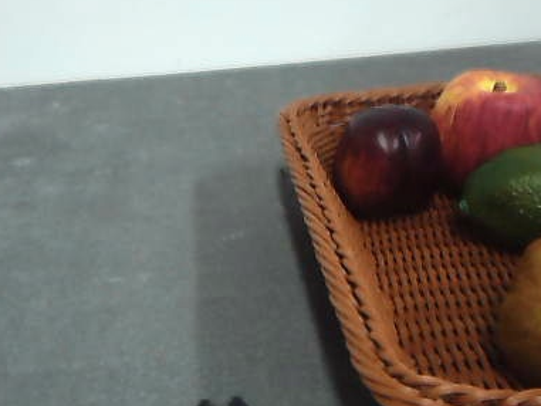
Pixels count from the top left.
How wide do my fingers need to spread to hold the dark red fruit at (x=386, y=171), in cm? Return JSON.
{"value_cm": 5.9}

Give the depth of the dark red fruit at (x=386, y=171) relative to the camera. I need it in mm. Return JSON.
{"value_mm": 356}

